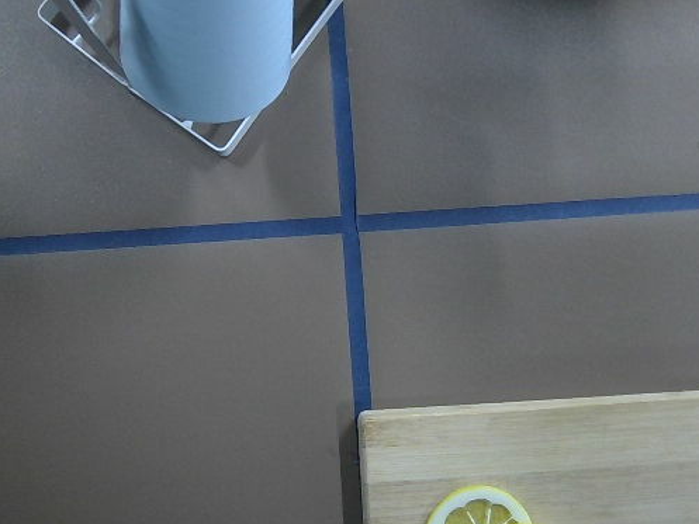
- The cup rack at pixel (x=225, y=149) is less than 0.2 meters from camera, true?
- No.
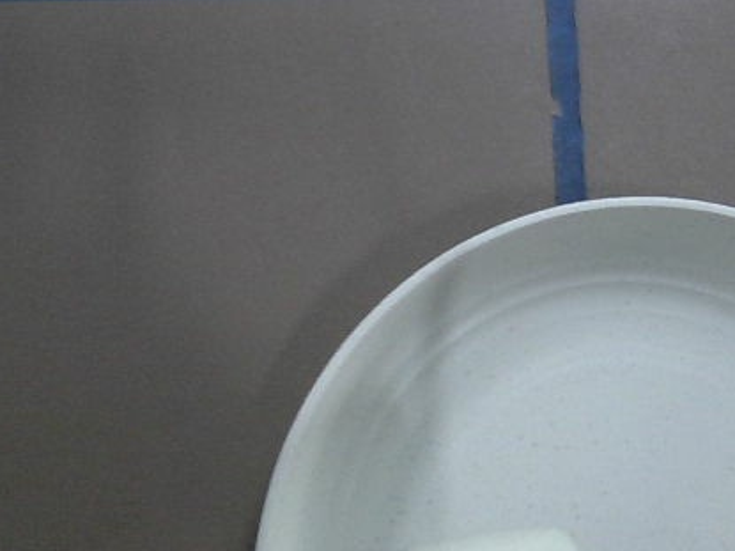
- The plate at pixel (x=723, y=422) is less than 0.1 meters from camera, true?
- No.
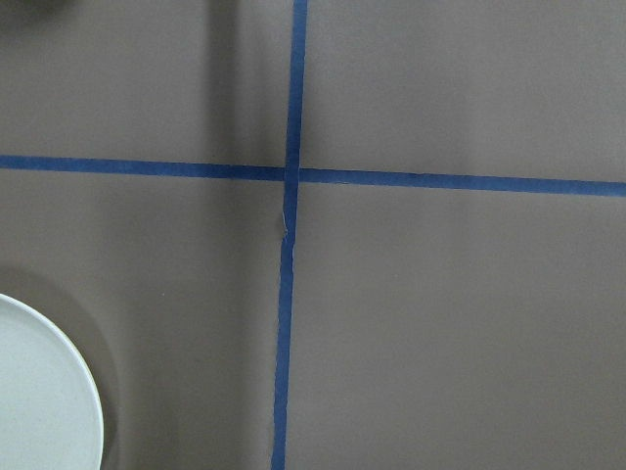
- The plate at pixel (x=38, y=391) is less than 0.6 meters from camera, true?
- Yes.
